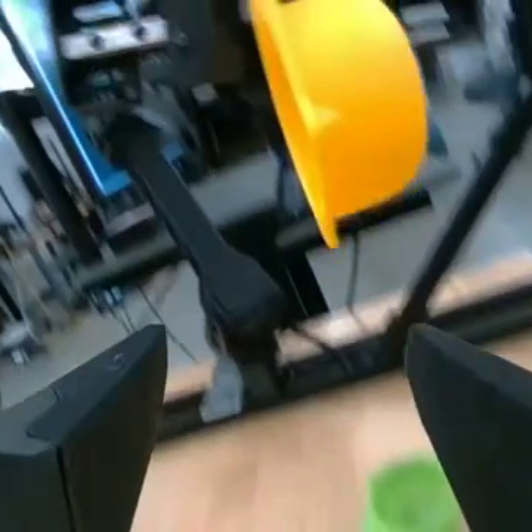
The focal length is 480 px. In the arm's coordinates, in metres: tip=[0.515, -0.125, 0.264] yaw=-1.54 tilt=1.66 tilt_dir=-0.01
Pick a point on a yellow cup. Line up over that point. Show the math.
Yellow cup: pixel (345, 102)
Spot straight below the gripper: below the image
Error right in the image: about 0.038 m
Error up in the image: about 0.029 m
Image right, in the arm's axes = (cos(yaw), sin(yaw)) = (cos(-1.54), sin(-1.54)) = (0.031, -1.000)
Image up, in the arm's axes = (-sin(yaw), cos(yaw)) = (1.000, 0.031)
Move = error right * image right + error up * image up = 0.038 * (0.031, -1.000) + 0.029 * (1.000, 0.031) = (0.030, -0.037) m
Target = tip + move = (0.515, -0.125) + (0.030, -0.037) = (0.545, -0.162) m
Distance to move = sqrt(0.030^2 + (-0.037)^2) = 0.048 m
Lined up to begin with (within 0.02 m)? 0.048 >= 0.02, so no
